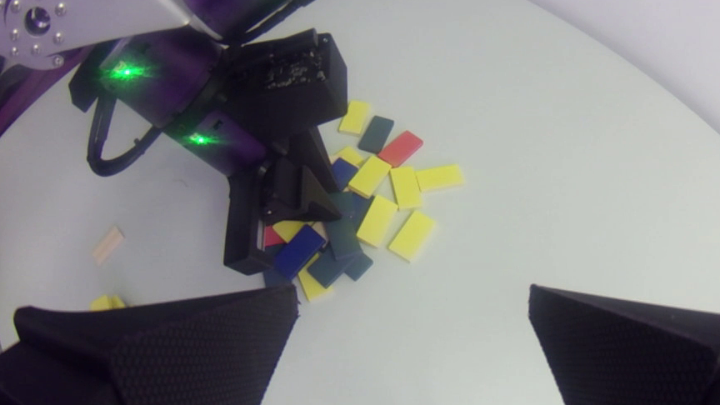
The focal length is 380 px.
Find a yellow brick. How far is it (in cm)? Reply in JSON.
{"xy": [408, 242], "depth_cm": 30.4}
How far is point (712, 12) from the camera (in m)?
0.359
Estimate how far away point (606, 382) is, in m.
0.067
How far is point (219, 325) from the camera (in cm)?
7.0
